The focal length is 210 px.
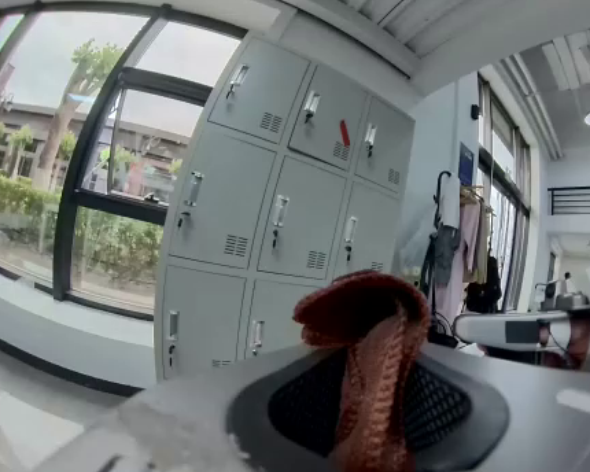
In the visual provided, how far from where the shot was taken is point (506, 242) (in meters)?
1.912

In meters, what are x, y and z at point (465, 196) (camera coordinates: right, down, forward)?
(1.232, -0.294, 1.161)

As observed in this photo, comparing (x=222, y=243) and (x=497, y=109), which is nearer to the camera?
(x=222, y=243)

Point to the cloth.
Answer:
[371, 416]

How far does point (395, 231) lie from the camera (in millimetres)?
913

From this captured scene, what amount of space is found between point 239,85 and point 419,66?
132.6 cm

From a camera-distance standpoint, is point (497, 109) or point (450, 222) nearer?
point (450, 222)

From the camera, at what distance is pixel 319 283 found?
2.679 feet

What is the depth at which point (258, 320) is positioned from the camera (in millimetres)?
758

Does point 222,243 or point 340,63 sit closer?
point 222,243

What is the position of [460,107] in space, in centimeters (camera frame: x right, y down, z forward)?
(146.6, -124.0, 132.4)

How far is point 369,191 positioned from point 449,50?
3.996 feet

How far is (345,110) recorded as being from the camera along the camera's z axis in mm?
766

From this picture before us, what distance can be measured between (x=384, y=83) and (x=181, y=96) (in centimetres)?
112.4

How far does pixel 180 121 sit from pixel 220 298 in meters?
0.666

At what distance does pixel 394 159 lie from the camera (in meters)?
0.868

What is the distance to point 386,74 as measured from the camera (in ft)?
3.379

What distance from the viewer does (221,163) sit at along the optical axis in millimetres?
666
